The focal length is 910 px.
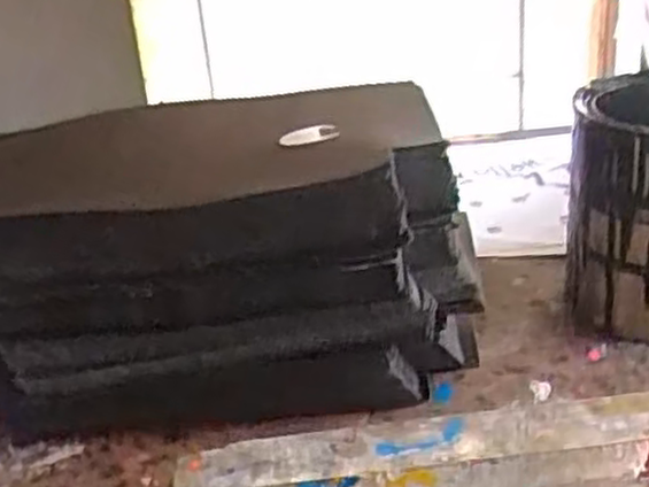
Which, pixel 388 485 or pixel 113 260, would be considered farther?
pixel 113 260

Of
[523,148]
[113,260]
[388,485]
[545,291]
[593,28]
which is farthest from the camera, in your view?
[593,28]

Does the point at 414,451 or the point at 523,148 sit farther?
the point at 523,148

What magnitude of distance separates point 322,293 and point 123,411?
129mm

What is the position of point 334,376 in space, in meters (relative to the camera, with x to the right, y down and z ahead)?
(0.006, 0.074, 0.509)

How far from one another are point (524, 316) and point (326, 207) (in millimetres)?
193

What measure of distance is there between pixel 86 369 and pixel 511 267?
0.32 metres

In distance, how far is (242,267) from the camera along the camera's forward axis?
482mm

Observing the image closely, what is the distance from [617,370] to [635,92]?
0.578 ft

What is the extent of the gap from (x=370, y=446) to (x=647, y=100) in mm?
288

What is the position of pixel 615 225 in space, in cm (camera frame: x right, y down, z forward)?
(17.1, -1.0, 52.9)

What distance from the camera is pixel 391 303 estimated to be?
48.3 centimetres

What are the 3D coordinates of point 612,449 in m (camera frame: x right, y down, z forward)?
(0.137, 0.098, 0.428)

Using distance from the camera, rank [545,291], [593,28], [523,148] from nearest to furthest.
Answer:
1. [545,291]
2. [523,148]
3. [593,28]

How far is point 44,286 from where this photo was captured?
47.6 centimetres

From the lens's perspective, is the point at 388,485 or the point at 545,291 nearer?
the point at 388,485

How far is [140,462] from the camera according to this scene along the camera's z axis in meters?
0.51

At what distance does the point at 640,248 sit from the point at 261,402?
23.9 cm

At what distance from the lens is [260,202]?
18.85 inches

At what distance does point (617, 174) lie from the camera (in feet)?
1.69

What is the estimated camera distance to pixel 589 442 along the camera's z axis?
43.2 centimetres

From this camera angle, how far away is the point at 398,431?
45.9cm

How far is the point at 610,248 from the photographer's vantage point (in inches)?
21.16
